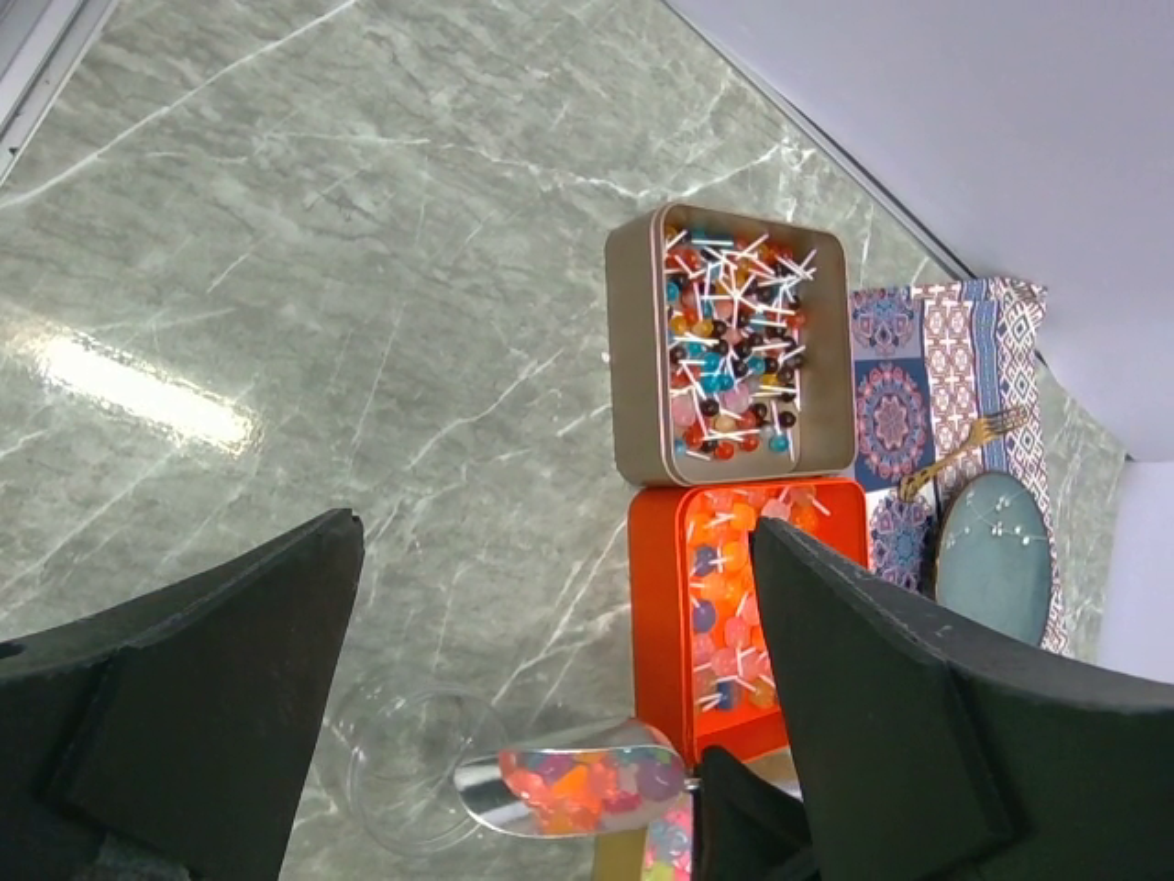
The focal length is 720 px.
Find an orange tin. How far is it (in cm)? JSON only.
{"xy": [674, 568], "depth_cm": 45.6}
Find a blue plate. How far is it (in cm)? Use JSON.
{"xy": [993, 549], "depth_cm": 72.6}
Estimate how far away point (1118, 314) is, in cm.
74.4
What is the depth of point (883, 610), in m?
0.094
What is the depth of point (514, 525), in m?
0.452
